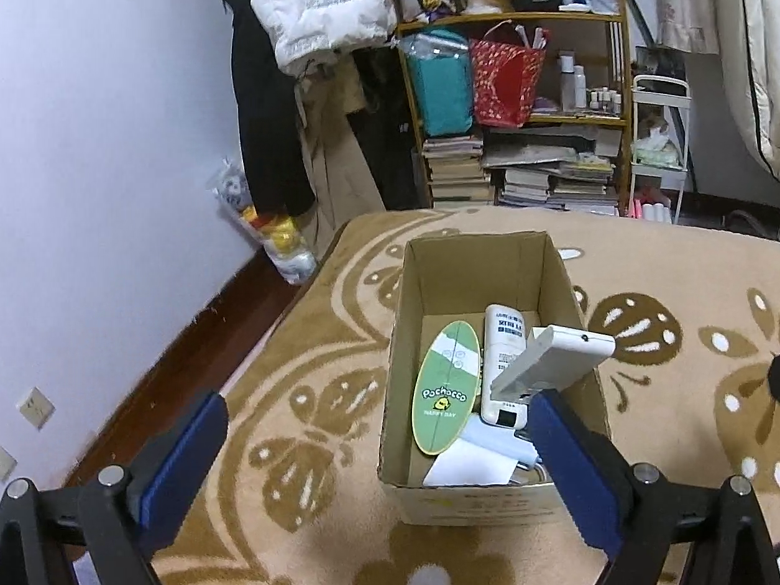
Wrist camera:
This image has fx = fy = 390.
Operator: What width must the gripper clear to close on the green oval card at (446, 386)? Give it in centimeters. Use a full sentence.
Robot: From the image, the width of the green oval card at (446, 386) is estimated at 5.5 cm.
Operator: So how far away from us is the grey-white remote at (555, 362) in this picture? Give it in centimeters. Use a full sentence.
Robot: The range from the camera to the grey-white remote at (555, 362) is 22.6 cm.
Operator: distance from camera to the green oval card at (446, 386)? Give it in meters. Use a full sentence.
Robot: The camera sees the green oval card at (446, 386) at a depth of 0.325 m.
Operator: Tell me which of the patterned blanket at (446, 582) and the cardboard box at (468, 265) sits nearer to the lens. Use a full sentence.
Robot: Looking at the patterned blanket at (446, 582) and the cardboard box at (468, 265), what sits nearer the lens is the patterned blanket.
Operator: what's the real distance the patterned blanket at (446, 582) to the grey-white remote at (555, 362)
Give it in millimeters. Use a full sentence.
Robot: The distance from the patterned blanket at (446, 582) to the grey-white remote at (555, 362) is 183 mm.
